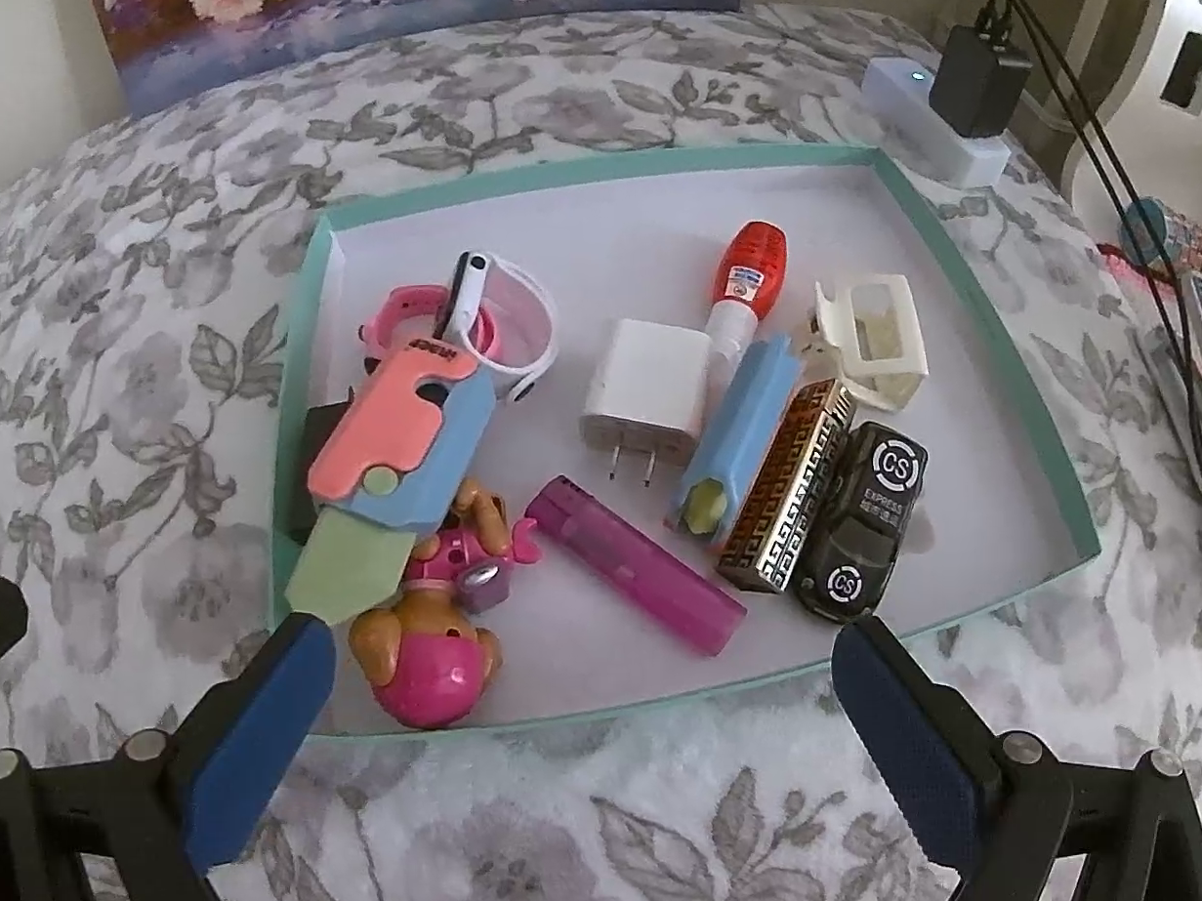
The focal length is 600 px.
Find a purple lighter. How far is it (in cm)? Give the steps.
Location: (632, 580)
Opposite edges: (534, 496), (731, 638)
Apparent span = √((731 - 534)² + (638 - 496)²) = 243 px
Real span ≈ 8.1 cm
Distance = focal length · real span / apparent span = 600 · 8.1 / 243 = 20.0 cm
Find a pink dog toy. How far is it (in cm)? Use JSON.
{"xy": [436, 648], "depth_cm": 15.8}
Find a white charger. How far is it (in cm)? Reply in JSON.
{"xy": [646, 394], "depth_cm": 20.1}
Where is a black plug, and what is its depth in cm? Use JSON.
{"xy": [959, 116], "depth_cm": 27.3}
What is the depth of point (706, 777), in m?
0.168
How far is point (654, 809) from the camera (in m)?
0.165
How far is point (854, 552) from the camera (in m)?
0.178
